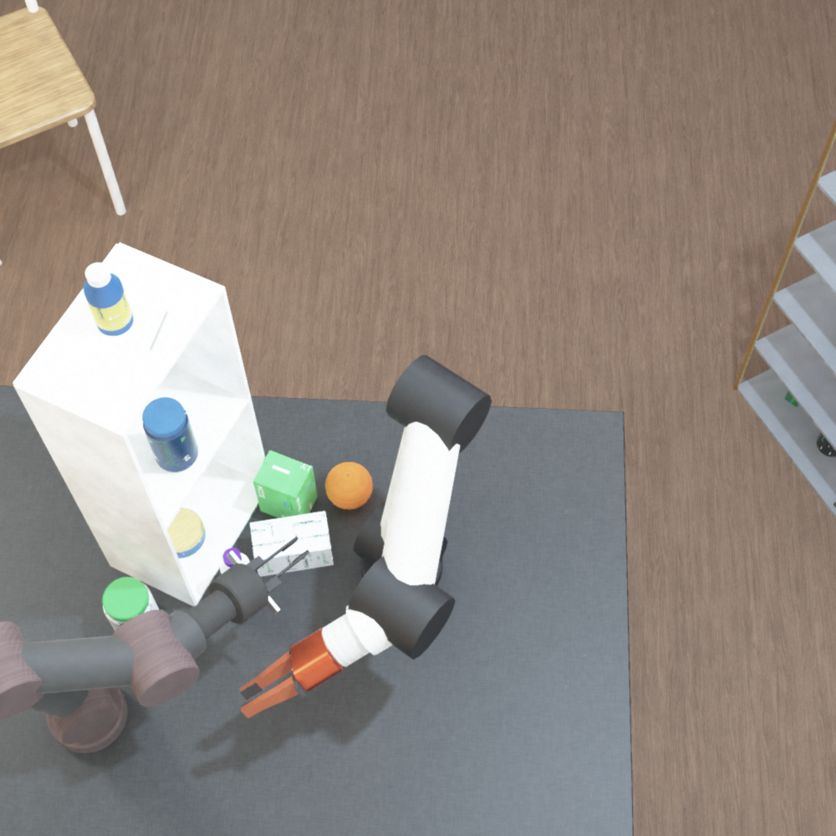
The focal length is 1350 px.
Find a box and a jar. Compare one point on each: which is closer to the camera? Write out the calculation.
Box: at (283, 532), depth ≈ 228.7 cm
Jar: at (170, 434), depth ≈ 197.3 cm
Compare the depths: 197.3 < 228.7
Closer: jar
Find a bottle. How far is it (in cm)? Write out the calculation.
Location: (107, 301)
Edge pixels: (89, 306), (124, 292)
Apparent size = √((124 − 89)² + (306 − 292)²) = 38 px
True size ≈ 5.0 cm
Distance from the camera = focal length × true size / apparent size = 1350 × 5.0 / 38 = 177.6 cm
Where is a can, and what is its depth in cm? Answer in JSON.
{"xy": [186, 532], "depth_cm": 232.1}
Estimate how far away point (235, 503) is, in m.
2.386
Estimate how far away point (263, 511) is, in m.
2.380
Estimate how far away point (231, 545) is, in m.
2.347
